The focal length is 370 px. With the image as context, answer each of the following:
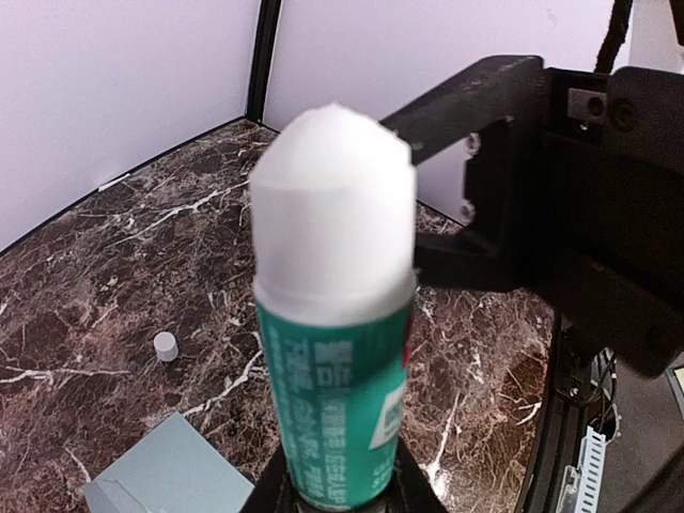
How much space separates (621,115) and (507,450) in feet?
1.32

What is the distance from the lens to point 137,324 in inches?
14.32

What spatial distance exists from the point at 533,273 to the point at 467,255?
0.078 feet

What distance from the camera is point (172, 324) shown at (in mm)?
376

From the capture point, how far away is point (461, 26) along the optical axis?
1.610 ft

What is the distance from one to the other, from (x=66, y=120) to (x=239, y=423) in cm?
47.1

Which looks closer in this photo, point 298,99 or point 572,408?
point 572,408

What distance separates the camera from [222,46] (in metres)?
0.60

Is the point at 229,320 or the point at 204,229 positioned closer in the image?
the point at 229,320

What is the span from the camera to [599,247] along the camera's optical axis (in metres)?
0.08

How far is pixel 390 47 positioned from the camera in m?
0.57

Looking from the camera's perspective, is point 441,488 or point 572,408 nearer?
point 441,488

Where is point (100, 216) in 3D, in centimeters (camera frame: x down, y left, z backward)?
(-6.0, 33.6, -45.6)

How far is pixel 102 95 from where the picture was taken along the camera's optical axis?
1.445 feet

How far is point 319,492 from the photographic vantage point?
6.4 centimetres

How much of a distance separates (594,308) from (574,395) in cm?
45.3

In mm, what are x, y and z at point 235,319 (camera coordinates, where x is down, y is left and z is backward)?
(69, 110, -400)
